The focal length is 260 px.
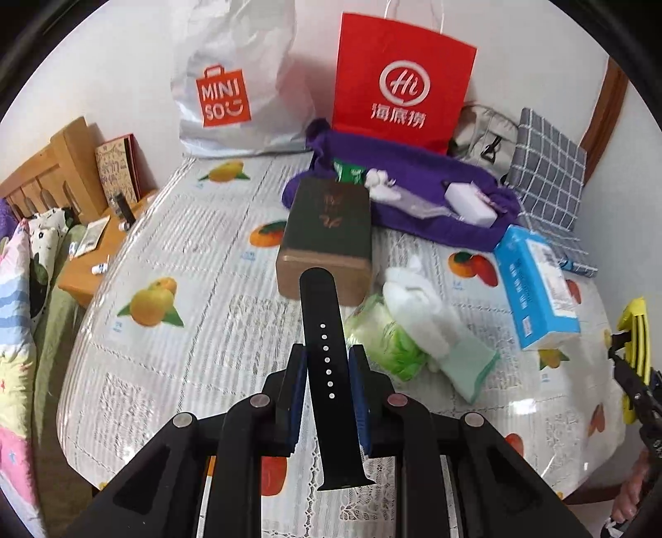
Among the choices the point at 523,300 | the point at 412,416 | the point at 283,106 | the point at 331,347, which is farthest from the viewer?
the point at 283,106

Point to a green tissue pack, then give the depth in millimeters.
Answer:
(384, 336), 209 millimeters

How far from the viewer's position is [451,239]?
0.302 metres

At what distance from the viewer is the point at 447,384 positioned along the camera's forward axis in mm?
212

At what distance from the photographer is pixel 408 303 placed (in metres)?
0.204

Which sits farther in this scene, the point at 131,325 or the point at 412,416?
the point at 131,325

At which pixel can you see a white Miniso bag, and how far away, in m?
(231, 82), 0.251 m

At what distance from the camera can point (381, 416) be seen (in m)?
0.074

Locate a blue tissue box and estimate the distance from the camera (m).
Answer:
(533, 285), 0.223 m

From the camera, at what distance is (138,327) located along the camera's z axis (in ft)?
0.689

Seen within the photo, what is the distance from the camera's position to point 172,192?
1.075ft

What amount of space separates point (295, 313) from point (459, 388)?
171 mm

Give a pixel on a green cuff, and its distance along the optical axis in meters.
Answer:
(467, 366), 0.213 meters

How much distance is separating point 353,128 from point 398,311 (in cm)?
36.1

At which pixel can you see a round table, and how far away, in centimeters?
(165, 372), 19.2 centimeters

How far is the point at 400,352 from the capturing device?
7.98 inches

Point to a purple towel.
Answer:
(414, 181)

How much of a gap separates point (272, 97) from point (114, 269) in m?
0.319

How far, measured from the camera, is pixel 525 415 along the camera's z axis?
0.626 feet

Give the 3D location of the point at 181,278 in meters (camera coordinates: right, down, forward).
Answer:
(-0.160, -0.010, 0.248)

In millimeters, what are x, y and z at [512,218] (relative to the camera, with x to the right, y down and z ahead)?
(300, -112, 322)

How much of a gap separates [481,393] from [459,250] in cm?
18.9

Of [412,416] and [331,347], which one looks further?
[331,347]
